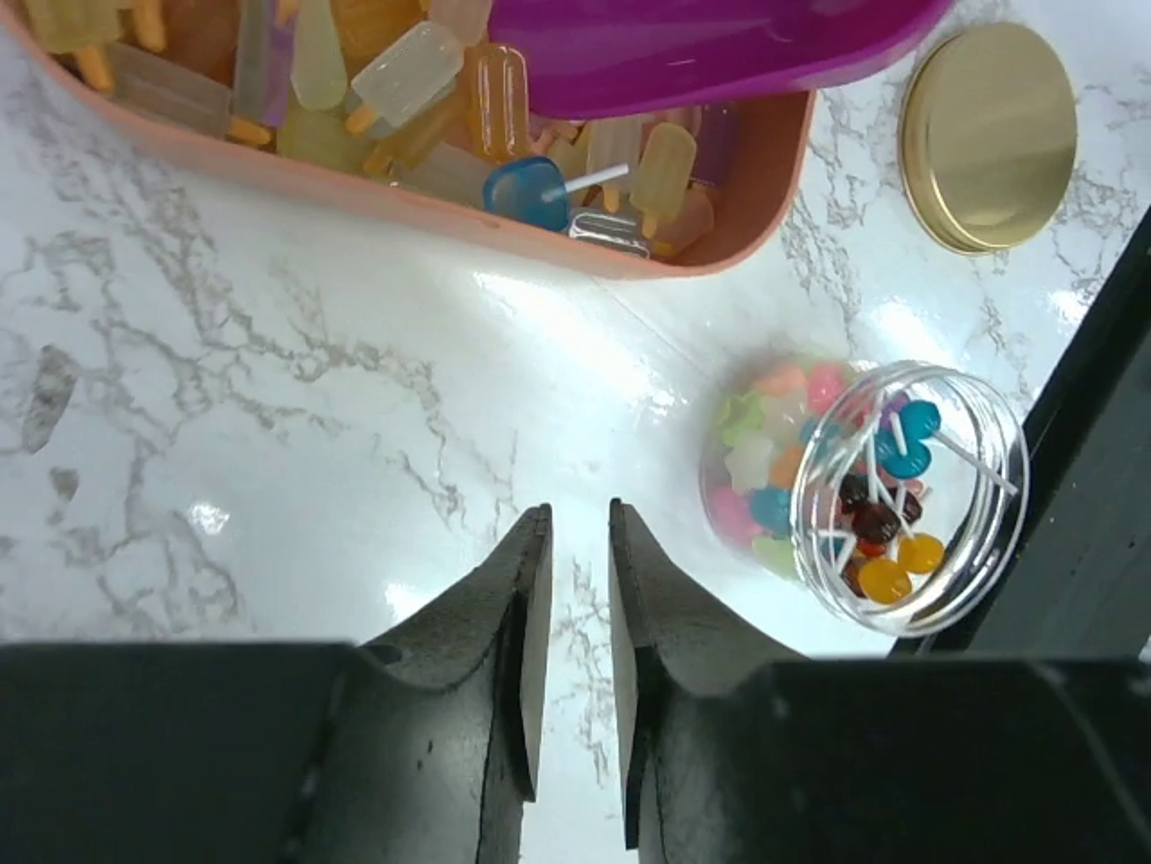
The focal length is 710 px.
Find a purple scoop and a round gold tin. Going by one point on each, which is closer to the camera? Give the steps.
Purple scoop: at (605, 58), depth ≈ 18.1 cm
Round gold tin: at (990, 108), depth ≈ 26.5 cm
Depths: 18.1 < 26.5
Closer to the camera: purple scoop
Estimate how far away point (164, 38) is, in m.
0.15
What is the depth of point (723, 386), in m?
0.25
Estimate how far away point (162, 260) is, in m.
0.18
